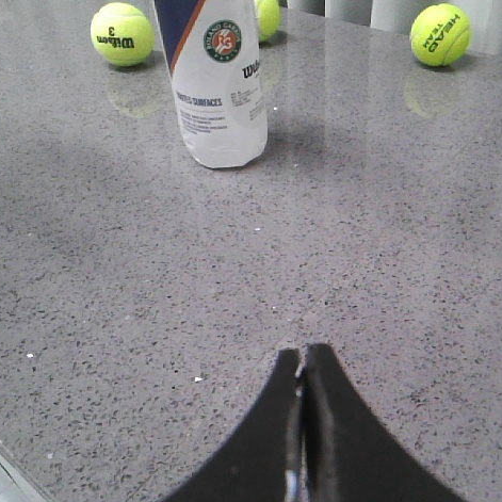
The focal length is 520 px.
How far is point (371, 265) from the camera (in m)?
0.361
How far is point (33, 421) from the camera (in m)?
0.274
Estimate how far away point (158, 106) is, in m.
0.540
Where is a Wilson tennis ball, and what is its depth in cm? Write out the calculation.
Location: (441, 29)
Endpoints: (409, 34), (470, 34)
Size in pixels = 470 - 409 = 61 px
True size ≈ 6.5 cm
Depth = focal length · true size / size in pixels = 520 · 6.5 / 61 = 55.4 cm
